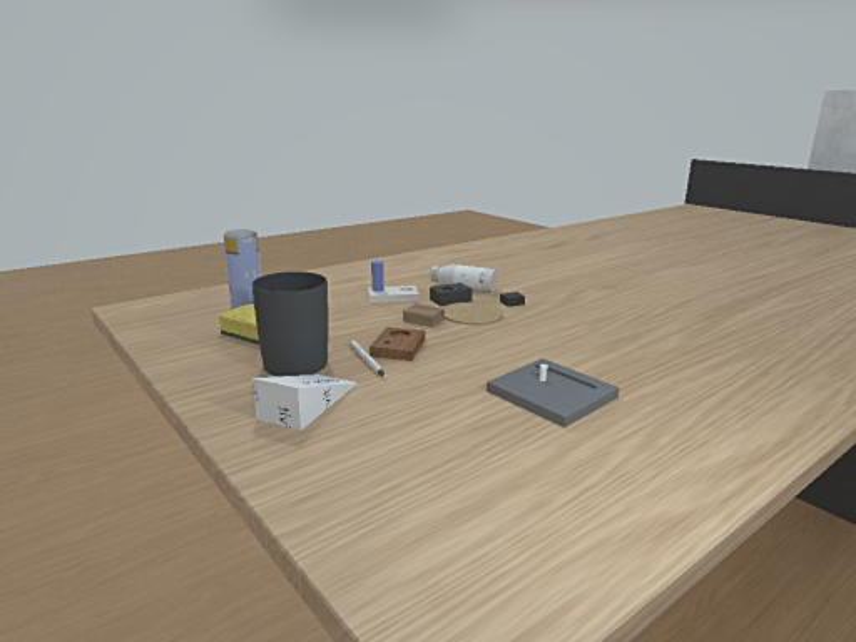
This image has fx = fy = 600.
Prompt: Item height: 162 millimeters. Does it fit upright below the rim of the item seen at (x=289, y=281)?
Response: No.

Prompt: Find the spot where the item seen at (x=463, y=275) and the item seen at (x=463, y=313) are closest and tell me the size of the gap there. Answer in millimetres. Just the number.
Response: 62

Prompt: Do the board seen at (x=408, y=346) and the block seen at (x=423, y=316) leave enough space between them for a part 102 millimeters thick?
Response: No.

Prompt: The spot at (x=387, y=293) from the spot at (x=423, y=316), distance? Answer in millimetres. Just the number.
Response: 141

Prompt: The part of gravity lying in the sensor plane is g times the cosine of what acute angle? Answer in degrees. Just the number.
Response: 20

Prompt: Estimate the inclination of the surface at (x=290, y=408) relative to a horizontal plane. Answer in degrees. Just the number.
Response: 90

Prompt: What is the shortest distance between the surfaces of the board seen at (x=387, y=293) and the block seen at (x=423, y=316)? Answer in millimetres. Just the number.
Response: 70

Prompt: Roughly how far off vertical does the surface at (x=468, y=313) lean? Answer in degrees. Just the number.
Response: 89

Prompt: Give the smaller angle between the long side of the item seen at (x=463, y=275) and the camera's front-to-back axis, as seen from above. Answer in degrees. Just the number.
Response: 68

